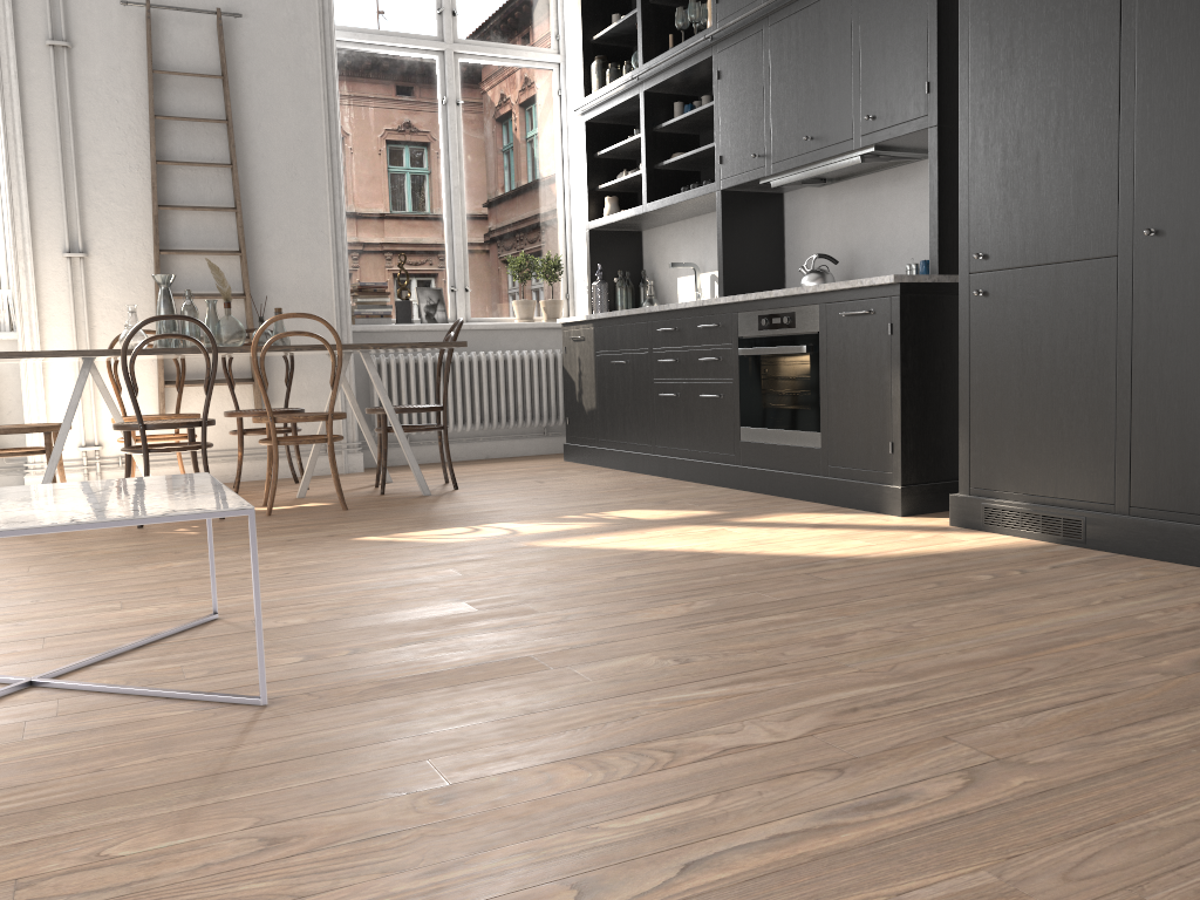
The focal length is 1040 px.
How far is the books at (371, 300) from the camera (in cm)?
700.8
